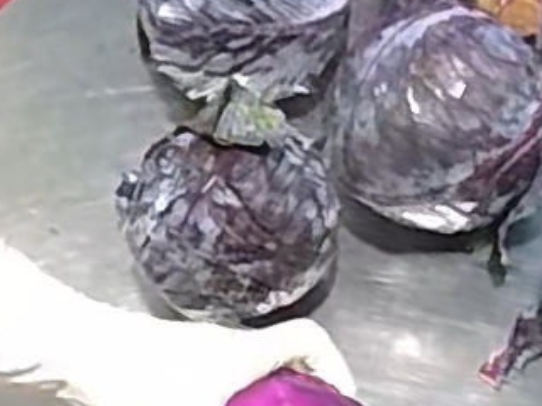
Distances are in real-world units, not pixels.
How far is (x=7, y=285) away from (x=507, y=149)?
0.948ft

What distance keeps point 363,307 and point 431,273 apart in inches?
2.04

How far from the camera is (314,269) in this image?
544 mm

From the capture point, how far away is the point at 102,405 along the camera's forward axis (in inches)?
15.96

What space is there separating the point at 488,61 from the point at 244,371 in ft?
0.768

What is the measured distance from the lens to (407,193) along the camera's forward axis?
1.841ft

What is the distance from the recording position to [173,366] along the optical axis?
0.426 m

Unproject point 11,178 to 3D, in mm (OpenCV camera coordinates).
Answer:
(-183, -17, 675)

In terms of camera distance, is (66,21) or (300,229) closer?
(300,229)

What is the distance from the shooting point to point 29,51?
761 mm

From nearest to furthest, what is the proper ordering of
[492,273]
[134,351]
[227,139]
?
[134,351], [227,139], [492,273]

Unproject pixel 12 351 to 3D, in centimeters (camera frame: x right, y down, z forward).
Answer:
(-10.8, 6.2, 40.0)

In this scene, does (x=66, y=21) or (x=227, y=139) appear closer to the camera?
(x=227, y=139)

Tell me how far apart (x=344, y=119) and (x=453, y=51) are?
0.254ft

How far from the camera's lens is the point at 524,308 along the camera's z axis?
595 millimetres

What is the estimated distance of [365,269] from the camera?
620mm

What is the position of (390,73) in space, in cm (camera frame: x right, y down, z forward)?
(7.0, -7.6, 55.8)

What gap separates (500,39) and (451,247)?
144 mm

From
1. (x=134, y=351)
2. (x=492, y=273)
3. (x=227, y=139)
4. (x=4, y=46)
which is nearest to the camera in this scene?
(x=134, y=351)

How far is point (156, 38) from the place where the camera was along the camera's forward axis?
0.629m

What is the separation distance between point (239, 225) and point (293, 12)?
176mm

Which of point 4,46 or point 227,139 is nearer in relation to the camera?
point 227,139

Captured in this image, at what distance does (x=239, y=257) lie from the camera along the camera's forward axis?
0.513 meters
